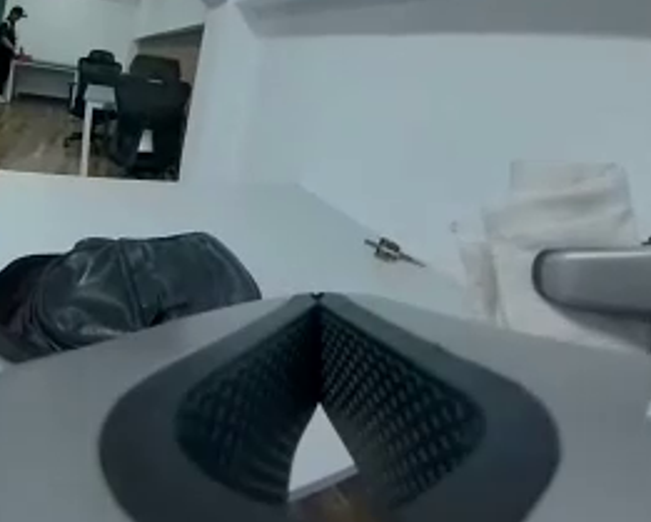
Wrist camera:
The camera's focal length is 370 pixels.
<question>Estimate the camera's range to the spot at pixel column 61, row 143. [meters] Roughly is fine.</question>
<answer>~3.46 m</answer>
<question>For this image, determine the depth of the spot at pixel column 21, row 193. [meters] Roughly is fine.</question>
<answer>~0.76 m</answer>
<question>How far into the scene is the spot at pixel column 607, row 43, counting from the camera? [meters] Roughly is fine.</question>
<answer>~0.51 m</answer>
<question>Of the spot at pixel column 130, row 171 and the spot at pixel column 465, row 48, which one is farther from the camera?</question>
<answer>the spot at pixel column 130, row 171</answer>
